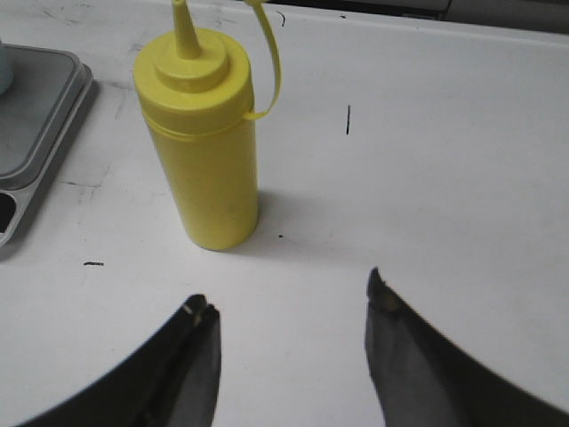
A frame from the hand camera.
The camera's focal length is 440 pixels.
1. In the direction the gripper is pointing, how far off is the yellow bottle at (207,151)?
~13.7 cm.
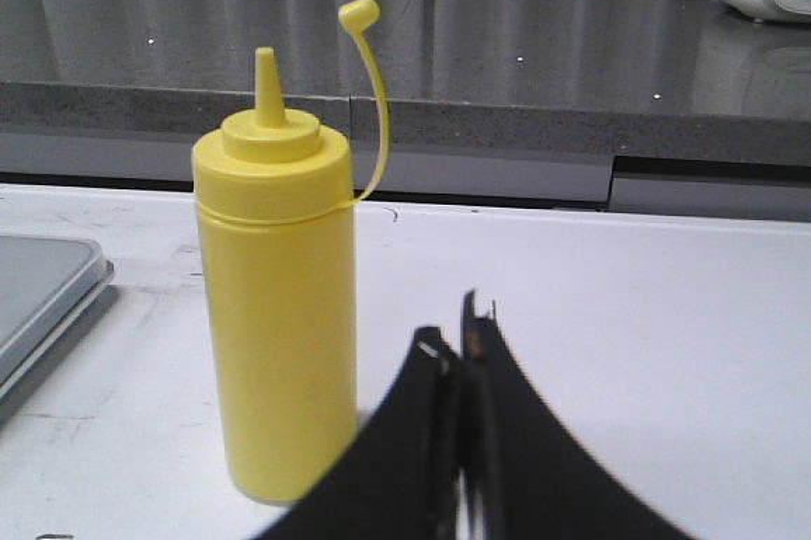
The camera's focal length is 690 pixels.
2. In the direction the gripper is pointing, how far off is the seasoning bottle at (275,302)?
~13.8 cm.
